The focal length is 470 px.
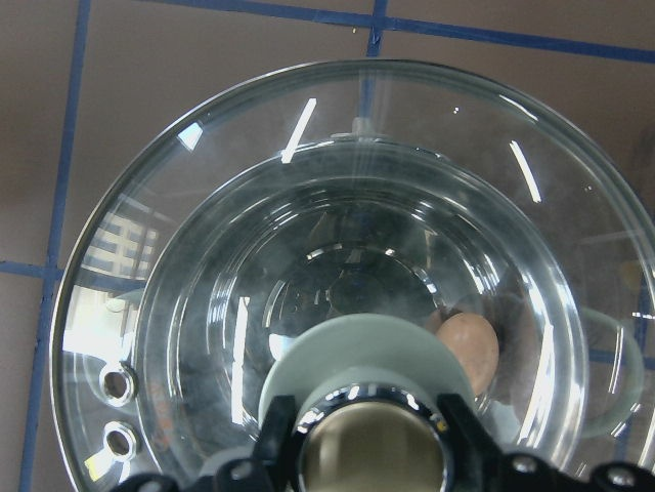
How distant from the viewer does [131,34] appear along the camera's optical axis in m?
0.389

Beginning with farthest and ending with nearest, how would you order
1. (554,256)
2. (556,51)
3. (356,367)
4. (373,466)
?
1. (556,51)
2. (554,256)
3. (356,367)
4. (373,466)

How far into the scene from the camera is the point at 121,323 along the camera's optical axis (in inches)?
7.93

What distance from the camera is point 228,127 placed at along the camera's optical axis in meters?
0.194

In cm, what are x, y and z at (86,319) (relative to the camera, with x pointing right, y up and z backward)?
(-10.1, -3.1, -19.3)

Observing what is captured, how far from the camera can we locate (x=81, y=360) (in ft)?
0.635

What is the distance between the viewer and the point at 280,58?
383mm

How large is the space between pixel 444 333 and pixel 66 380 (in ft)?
0.593

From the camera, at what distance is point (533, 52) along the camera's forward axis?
14.67 inches

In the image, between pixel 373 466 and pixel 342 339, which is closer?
pixel 373 466

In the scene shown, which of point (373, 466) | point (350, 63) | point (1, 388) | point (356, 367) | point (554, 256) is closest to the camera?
point (373, 466)

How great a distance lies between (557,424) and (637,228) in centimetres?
9.8

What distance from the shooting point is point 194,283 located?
0.220 metres

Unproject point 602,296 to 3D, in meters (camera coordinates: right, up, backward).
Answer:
(0.121, -0.024, -0.212)

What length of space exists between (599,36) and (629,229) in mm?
253

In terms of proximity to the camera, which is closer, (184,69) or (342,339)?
(342,339)

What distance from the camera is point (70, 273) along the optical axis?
0.187 metres

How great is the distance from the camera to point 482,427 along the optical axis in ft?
0.408

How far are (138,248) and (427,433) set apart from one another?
0.139 m

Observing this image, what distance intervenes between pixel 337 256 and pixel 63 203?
0.273 m

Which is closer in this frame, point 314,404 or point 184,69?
point 314,404

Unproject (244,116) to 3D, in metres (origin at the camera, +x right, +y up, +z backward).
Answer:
(-0.037, 0.052, -0.193)

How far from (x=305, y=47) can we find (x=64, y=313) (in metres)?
0.281
